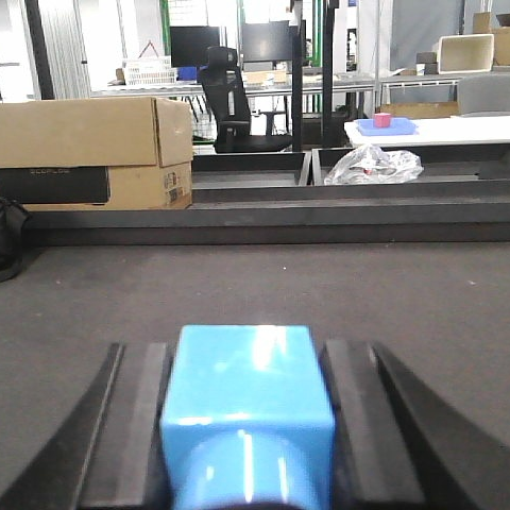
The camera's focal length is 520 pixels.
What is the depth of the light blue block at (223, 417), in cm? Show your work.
Physical size ≈ 2.8 cm
Endpoints: (160, 417), (334, 417)
Apparent size = 334 - 160 = 174 px
Distance = focal length · physical size / apparent size = 520 · 2.8 / 174 = 8.4 cm
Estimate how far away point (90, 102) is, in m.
0.99
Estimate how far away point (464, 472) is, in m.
0.07
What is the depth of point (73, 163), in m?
1.04
